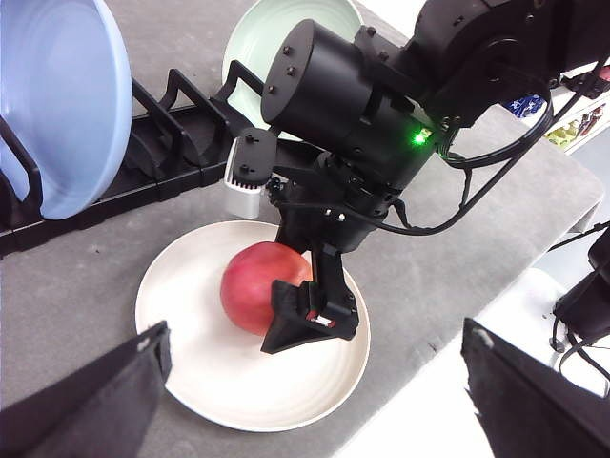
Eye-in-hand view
Give the 3D distance separating point (72, 343) and the blue plate at (57, 96). I need it in cm.
approximately 22.0 cm
What's the z-distance of the glossy red fruit at (255, 281) from the camera in cm?
approximately 32.5 cm
distance point (244, 246) and the matte cream dish at (180, 285)
I need it in cm.
approximately 7.6 cm
Can you tell me which is farther away, point (244, 246) or point (586, 209)?
point (586, 209)
I'd like the distance from the camera to point (52, 148). I need it in cm.
approximately 40.0 cm
Is the gap between the camera and the matte cream dish at (180, 285) smaller than 59 cm? Reply YES or NO.
YES
